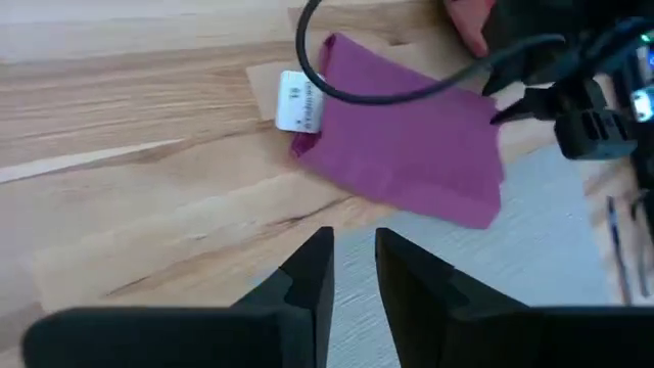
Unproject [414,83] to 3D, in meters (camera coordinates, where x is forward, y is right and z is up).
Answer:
(0.336, 0.086, 0.106)

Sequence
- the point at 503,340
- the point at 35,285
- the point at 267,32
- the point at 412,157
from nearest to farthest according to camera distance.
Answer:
1. the point at 503,340
2. the point at 35,285
3. the point at 267,32
4. the point at 412,157

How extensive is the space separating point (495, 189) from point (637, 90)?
1.332ft

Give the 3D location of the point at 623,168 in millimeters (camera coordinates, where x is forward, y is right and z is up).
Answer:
(543, 489, 33)

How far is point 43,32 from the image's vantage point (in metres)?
0.199

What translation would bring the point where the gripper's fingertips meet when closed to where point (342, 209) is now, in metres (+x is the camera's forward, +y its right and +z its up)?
(0.177, 0.001, 0.001)

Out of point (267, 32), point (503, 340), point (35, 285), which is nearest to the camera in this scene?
point (503, 340)

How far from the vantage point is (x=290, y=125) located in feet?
0.883

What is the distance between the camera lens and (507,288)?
0.379m

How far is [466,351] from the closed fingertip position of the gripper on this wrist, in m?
0.060

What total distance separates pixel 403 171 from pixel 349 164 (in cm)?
5.9

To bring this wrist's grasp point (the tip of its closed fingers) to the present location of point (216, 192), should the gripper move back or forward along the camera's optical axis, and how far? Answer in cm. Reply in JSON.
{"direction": "forward", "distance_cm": 12.9}

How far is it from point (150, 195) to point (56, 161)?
2.15 inches

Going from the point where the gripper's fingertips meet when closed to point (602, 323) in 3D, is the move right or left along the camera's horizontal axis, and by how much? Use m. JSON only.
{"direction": "right", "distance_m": 0.019}

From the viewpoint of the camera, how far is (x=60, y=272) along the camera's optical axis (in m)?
0.193

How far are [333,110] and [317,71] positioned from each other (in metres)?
0.037

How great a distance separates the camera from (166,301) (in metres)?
0.218

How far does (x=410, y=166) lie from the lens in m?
0.322

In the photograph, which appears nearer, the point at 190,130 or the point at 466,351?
the point at 466,351

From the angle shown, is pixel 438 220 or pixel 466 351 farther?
pixel 438 220

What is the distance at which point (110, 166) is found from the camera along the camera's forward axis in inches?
8.25

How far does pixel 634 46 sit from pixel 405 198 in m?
0.199

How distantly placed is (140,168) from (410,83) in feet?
0.833

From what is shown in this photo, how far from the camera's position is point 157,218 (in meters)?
0.220

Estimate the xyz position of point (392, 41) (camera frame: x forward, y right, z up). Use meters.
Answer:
(0.329, 0.063, 0.146)

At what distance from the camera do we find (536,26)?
221mm

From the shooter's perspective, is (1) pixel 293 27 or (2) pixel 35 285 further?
(1) pixel 293 27
